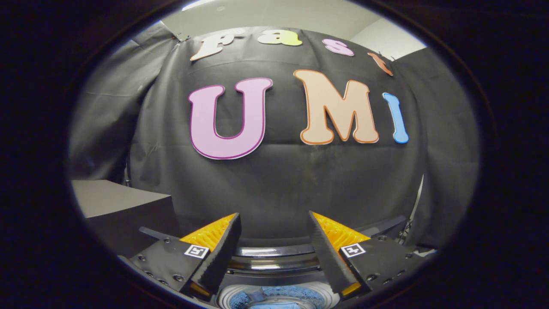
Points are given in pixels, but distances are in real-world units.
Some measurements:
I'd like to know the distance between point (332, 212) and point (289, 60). Around 0.667 m
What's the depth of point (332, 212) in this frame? Around 0.412 m
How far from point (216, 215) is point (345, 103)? Around 0.618 m
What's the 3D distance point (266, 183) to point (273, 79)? Around 0.397 m
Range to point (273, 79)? Around 0.412 m
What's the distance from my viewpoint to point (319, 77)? Around 0.421 m
